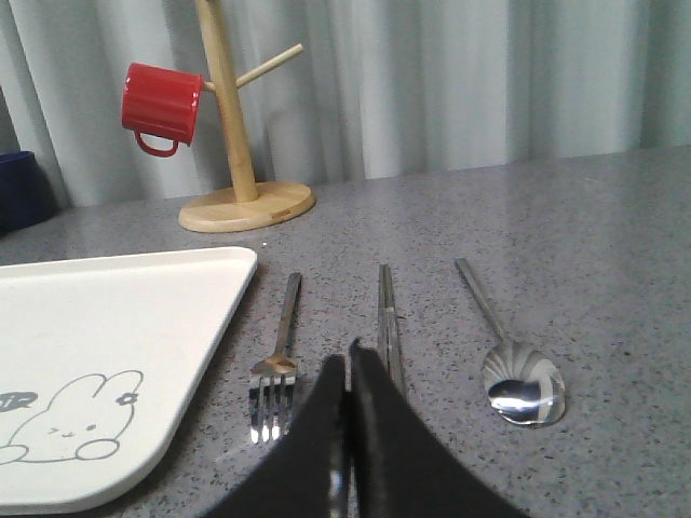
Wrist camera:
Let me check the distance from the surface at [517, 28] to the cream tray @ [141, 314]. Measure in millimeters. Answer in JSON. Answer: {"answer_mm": 497}
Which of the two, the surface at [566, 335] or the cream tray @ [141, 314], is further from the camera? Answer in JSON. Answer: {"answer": "cream tray @ [141, 314]"}
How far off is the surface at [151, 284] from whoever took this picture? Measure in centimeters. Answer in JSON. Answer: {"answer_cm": 42.9}
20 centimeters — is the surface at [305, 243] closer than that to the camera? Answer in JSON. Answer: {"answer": false}
